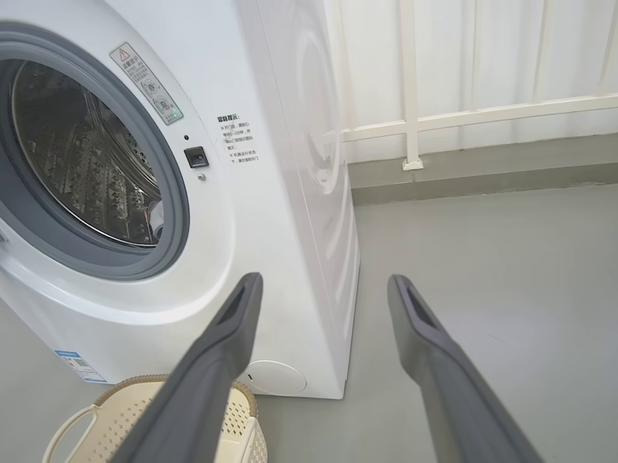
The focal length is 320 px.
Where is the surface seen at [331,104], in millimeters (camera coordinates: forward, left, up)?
(557, -41, 226)

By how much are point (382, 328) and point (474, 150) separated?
79.9 centimetres

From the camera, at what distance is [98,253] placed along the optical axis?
0.493 meters

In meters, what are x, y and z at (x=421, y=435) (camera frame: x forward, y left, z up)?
(0.457, -0.167, -0.302)

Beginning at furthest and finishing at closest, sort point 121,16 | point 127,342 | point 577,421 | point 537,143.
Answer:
point 537,143 > point 127,342 > point 577,421 > point 121,16

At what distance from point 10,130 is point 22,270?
0.217m

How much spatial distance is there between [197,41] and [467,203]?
94.7 centimetres

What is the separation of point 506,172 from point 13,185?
115.9cm

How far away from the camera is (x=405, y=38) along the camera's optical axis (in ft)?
2.800

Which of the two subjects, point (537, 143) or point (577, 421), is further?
point (537, 143)

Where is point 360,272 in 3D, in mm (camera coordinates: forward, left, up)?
(817, -134, -106)

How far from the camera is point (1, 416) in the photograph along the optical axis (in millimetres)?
662

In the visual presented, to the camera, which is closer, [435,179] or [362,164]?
[435,179]

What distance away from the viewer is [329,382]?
0.486 metres

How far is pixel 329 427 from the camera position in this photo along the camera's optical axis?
498 mm

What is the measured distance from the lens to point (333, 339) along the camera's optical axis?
1.549 feet

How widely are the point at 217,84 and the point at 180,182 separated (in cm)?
13.1

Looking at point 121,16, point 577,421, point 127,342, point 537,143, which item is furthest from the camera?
point 537,143

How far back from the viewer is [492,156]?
1.043 meters

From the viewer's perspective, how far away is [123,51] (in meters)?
0.285

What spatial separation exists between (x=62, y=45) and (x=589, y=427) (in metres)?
0.777

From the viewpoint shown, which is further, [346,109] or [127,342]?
[346,109]

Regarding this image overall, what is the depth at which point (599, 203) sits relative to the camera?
832 millimetres
